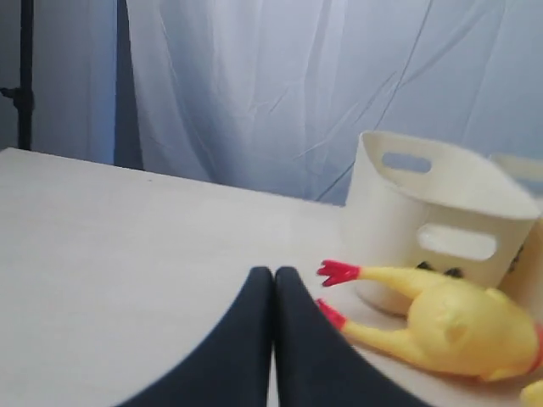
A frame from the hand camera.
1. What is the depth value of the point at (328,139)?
roughly 83.0cm
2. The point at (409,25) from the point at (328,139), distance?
roughly 24.6cm
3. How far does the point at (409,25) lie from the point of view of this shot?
roughly 73.0cm
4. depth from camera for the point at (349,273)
roughly 43.3cm
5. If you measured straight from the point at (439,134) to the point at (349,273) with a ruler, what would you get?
roughly 48.0cm
